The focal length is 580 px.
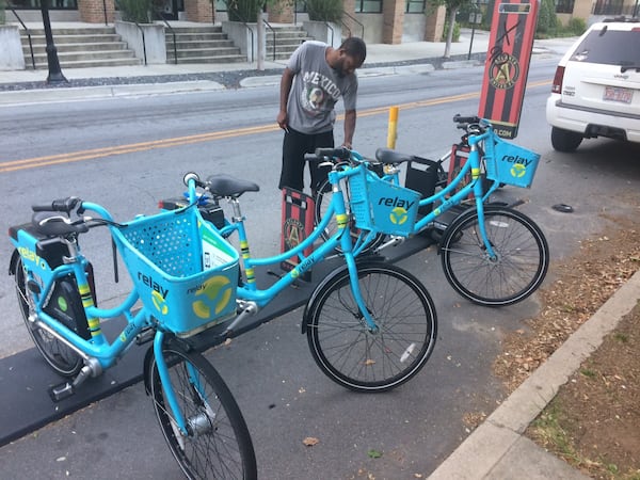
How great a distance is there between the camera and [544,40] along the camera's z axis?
119 feet

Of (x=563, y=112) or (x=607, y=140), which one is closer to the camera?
(x=563, y=112)

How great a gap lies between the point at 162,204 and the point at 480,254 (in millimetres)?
2531

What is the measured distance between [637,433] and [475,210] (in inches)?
73.5

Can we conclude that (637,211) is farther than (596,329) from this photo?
Yes

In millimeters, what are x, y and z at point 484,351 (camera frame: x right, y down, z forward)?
(1146, 775, 4008)

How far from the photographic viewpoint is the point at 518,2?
618 cm

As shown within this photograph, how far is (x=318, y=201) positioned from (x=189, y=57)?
14674mm

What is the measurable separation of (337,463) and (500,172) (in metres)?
2.69

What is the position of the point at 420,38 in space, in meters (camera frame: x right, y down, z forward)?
(5.26, -10.50, 30.09)

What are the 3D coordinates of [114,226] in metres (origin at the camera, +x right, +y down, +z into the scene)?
(-0.92, -0.06, 2.60)

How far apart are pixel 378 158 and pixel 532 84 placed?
15.5 metres

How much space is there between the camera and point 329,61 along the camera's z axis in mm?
4785

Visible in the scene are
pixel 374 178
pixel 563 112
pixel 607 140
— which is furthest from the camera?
pixel 607 140

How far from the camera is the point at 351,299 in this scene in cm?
341

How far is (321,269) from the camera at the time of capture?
199 inches

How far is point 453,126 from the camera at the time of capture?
432 inches

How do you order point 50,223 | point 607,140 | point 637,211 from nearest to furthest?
point 50,223, point 637,211, point 607,140

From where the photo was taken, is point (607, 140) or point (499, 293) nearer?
point (499, 293)

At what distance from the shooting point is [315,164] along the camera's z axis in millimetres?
5137

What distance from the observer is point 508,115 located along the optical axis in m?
6.67

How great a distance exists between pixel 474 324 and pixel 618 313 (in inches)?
42.0

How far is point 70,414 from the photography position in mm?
3229
